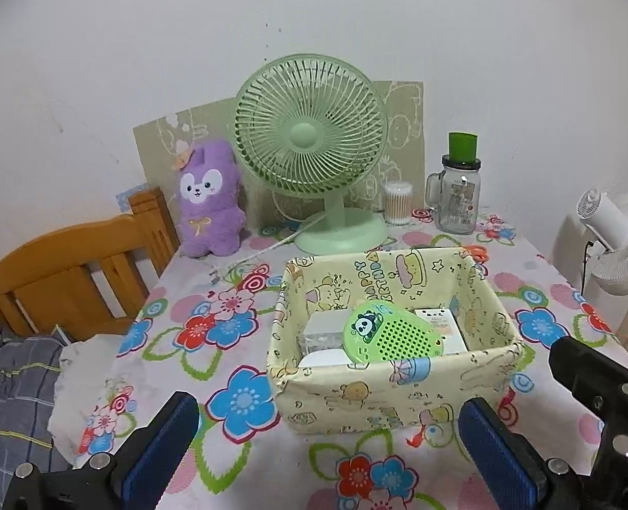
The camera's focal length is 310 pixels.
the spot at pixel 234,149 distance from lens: 0.440 meters
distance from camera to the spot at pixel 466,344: 0.292 meters
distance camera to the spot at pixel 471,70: 0.522 meters
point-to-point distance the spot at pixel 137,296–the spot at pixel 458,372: 0.768 meters
